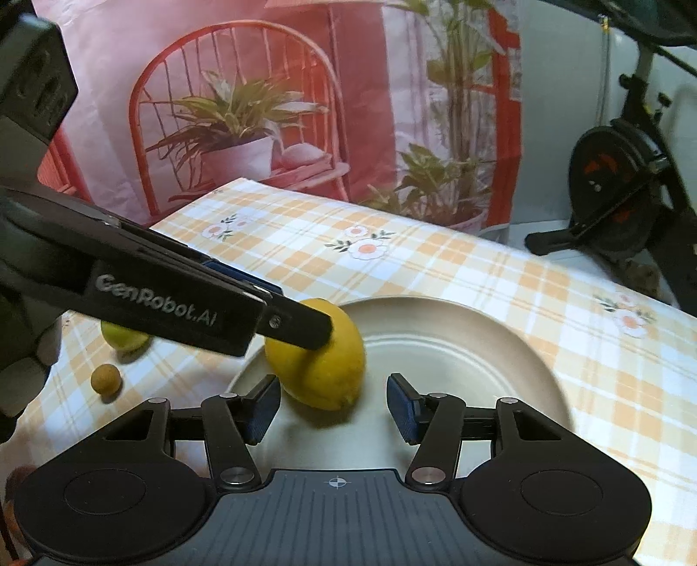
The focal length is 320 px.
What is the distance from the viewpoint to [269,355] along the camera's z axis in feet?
0.56

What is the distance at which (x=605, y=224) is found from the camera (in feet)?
2.73

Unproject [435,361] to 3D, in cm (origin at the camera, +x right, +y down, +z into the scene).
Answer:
(6.6, 3.6, 20.1)

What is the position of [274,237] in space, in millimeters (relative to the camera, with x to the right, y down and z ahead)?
(-68, -78, 368)

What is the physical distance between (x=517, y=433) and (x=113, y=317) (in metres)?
0.10

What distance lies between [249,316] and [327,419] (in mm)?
114

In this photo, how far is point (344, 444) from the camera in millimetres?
172

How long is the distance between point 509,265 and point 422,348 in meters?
0.15

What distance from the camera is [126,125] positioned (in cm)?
44.7

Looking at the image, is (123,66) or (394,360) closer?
(394,360)

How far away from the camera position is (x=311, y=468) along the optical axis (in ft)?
0.54

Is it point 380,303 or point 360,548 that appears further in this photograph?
point 380,303

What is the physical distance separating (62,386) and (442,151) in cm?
81.2

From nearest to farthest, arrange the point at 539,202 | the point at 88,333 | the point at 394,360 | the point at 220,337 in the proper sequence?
1. the point at 220,337
2. the point at 394,360
3. the point at 88,333
4. the point at 539,202

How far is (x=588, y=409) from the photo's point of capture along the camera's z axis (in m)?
0.16

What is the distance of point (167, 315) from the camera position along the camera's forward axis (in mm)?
77

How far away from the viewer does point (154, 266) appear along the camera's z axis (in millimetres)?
70

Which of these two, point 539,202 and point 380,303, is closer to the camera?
point 380,303

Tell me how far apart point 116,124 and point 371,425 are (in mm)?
644

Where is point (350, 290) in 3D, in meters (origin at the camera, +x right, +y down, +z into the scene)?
(0.015, -0.012, 0.277)

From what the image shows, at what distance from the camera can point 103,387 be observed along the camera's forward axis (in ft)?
0.68

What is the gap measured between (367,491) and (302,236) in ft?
1.07

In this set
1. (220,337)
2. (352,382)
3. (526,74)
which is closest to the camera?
(220,337)
